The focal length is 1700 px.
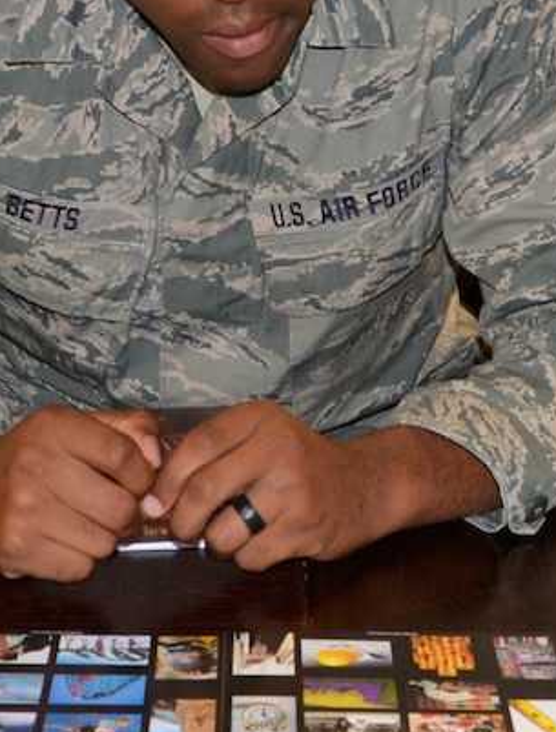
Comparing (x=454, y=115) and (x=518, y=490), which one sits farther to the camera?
(x=454, y=115)

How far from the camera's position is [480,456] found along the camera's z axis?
1.15 metres

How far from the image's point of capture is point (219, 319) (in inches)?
59.1

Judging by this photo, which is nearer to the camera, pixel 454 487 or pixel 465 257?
pixel 454 487

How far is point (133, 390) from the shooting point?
59.9 inches

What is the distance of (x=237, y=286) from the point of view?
1.48 m

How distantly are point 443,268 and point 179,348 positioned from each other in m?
0.32

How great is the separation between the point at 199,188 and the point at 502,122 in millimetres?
257

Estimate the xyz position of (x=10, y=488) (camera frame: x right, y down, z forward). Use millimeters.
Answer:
(-167, 76, 1057)

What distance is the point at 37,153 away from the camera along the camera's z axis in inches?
55.0

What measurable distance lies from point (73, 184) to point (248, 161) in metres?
0.15

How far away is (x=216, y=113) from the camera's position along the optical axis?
141 cm

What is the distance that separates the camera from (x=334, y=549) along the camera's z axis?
108 cm

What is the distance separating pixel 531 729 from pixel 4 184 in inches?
28.0

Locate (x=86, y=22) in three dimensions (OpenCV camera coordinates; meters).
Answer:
(-0.16, -0.28, 1.39)

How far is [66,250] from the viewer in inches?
56.0

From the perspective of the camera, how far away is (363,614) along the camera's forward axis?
1016mm

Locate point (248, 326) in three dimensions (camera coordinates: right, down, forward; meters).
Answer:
(-0.03, -0.03, 1.51)

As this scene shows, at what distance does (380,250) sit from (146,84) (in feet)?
0.82

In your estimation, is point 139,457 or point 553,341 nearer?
point 139,457

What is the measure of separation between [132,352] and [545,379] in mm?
420
